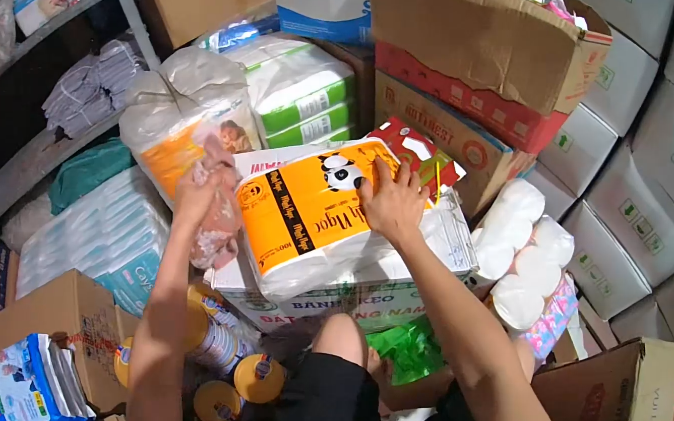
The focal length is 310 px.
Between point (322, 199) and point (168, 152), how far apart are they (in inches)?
15.58

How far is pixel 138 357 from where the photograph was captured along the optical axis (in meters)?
0.261

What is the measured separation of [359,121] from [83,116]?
3.337 feet

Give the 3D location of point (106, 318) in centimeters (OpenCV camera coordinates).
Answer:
(-64.6, 30.4, 66.0)

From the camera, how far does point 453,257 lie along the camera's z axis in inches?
20.84

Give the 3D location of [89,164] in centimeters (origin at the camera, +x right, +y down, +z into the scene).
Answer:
(-99.8, -20.0, 95.8)

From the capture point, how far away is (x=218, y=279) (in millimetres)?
524

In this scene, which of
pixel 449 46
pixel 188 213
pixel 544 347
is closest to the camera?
pixel 188 213

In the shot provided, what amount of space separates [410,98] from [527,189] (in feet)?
1.237

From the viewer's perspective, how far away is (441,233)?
55.7 centimetres

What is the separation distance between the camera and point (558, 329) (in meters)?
0.673

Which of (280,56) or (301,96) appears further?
(280,56)

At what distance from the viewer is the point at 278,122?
76.5 cm

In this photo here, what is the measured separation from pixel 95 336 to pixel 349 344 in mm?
648

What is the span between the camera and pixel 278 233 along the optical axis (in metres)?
0.446

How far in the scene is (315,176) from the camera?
501 mm

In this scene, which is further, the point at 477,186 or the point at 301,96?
the point at 301,96

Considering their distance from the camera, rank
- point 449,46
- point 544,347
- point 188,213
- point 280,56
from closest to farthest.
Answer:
point 188,213
point 449,46
point 544,347
point 280,56

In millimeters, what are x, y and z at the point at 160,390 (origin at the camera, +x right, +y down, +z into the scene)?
(-189, 197, 257)

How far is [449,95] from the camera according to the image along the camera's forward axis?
57.8cm

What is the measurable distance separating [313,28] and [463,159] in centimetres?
57.0

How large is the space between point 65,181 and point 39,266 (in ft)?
1.258

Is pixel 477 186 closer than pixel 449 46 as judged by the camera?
No
